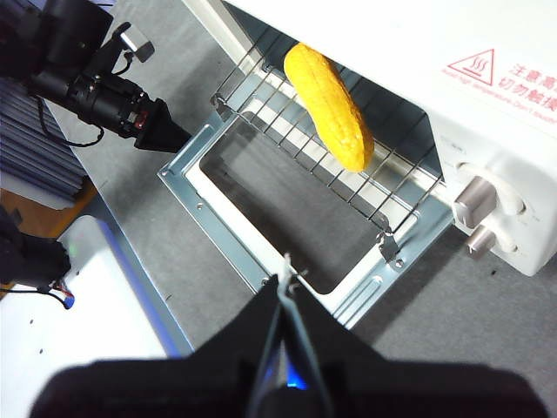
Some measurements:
What's the front-to-back distance from point (325, 340) to point (457, 67), relative to the camera?
1) 85 millimeters 2) 166 millimeters
Answer: 1) 85 millimeters
How far away from the viewer does point (513, 246) sit?
1) 528 millimeters 2) 116 millimeters 3) 54 millimeters 4) 247 millimeters
Answer: 4) 247 millimeters
Depth of point (505, 97) from the viewer?
1) 158 millimeters 2) 307 millimeters
Answer: 1) 158 millimeters
Work out how far point (373, 312) is from the camera's viewpoint.
1) 349 millimeters 2) 565 millimeters
Answer: 1) 349 millimeters
